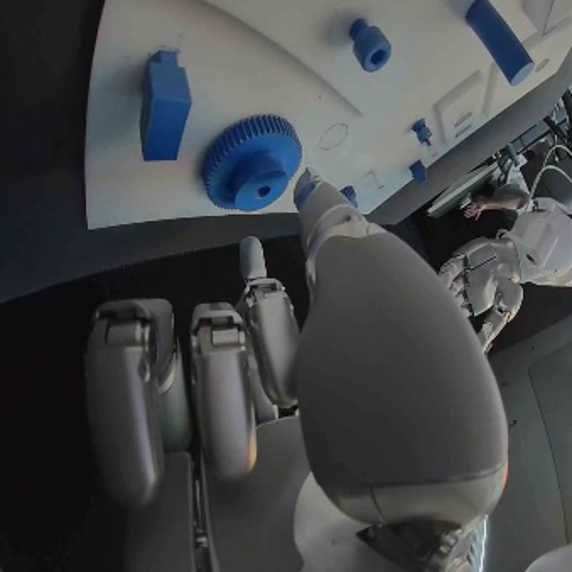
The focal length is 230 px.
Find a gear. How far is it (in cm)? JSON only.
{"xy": [248, 161], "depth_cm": 11.2}
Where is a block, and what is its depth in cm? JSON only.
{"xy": [166, 102], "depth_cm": 5.0}
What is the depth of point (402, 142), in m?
0.22
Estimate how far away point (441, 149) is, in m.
0.28
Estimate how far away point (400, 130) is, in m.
0.19
